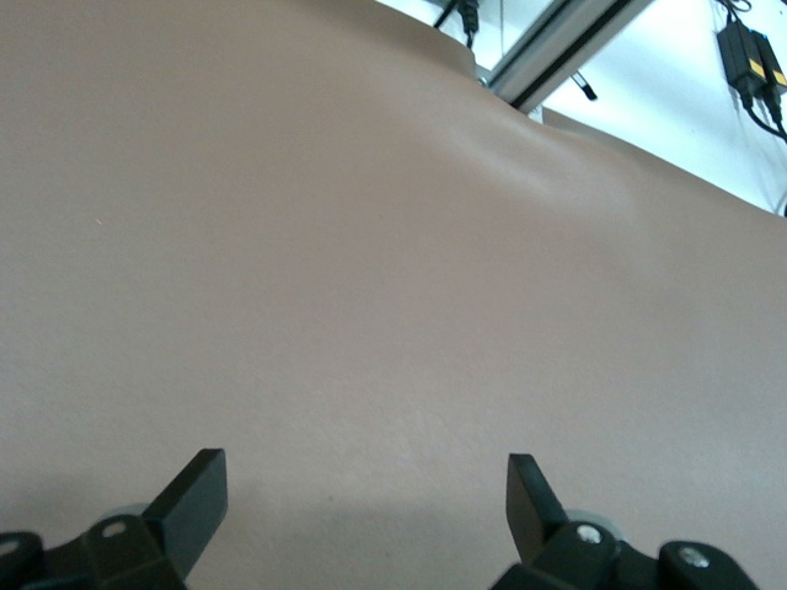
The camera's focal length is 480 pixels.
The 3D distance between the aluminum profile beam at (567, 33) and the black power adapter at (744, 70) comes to 47 centimeters.
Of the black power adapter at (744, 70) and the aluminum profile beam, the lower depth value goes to the aluminum profile beam.
